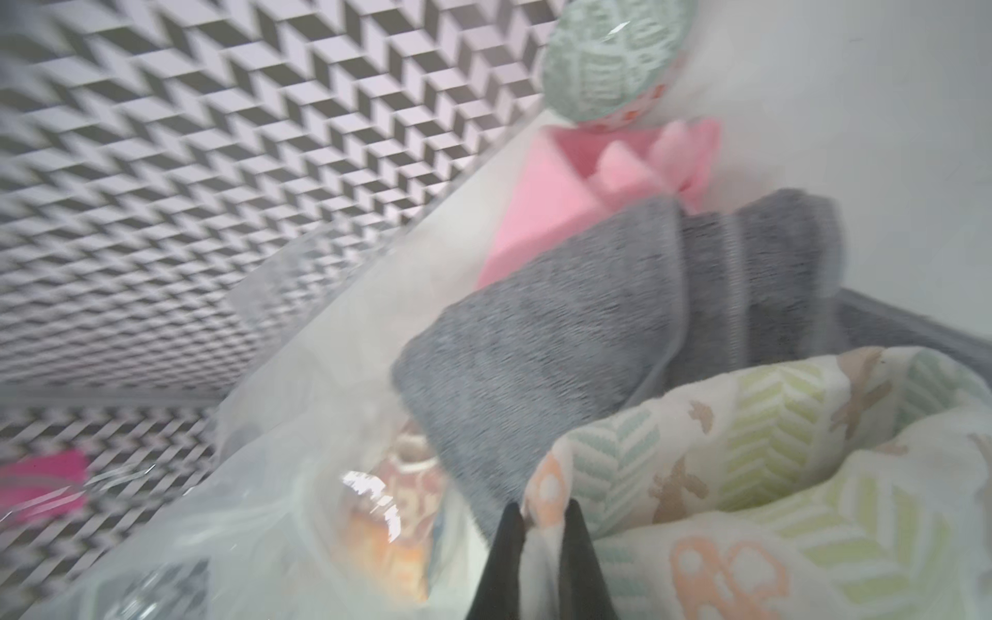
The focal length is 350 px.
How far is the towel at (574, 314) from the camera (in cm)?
16.6
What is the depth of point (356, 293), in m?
0.483
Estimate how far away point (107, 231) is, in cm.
37.3
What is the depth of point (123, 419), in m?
0.631
